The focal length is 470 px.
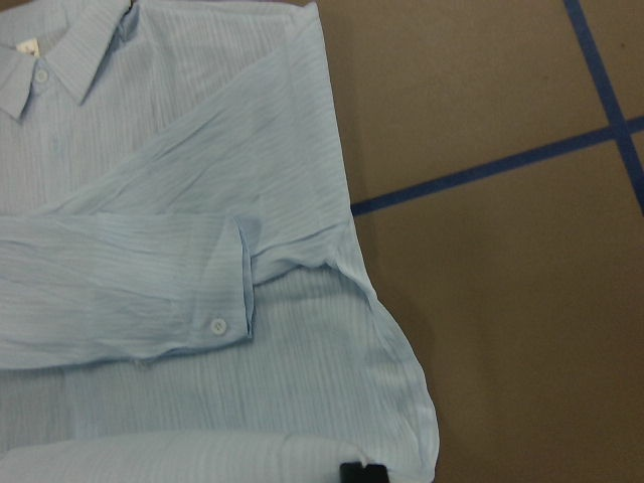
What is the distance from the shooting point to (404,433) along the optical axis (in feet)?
1.049

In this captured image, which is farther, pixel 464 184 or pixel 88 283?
pixel 88 283

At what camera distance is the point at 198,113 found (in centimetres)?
39.4

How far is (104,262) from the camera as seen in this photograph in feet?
1.271

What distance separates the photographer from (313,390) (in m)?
0.341

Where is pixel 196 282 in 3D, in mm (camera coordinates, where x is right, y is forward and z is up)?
(-99, 363, -33)

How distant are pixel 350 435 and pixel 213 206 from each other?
0.203 m

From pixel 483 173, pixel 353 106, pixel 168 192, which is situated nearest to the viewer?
pixel 483 173

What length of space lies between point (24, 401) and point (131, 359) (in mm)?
110

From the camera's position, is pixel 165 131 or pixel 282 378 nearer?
pixel 282 378

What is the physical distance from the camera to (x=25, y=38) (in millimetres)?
449

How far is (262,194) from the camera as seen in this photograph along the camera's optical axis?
0.367 m

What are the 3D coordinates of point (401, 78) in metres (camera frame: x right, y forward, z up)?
(0.061, 0.359, 0.124)

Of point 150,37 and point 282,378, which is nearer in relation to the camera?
point 282,378

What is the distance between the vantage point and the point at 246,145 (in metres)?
0.379

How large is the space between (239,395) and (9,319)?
217mm

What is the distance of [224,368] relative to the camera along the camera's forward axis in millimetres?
358

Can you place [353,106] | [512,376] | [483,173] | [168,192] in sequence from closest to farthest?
[512,376]
[483,173]
[353,106]
[168,192]

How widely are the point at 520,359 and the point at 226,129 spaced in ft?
0.930

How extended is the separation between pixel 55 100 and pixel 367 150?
0.977 feet

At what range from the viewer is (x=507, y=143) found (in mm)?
335

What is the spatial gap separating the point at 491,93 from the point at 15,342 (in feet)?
1.419

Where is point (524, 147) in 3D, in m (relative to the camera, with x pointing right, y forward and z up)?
(0.144, 0.332, 0.066)
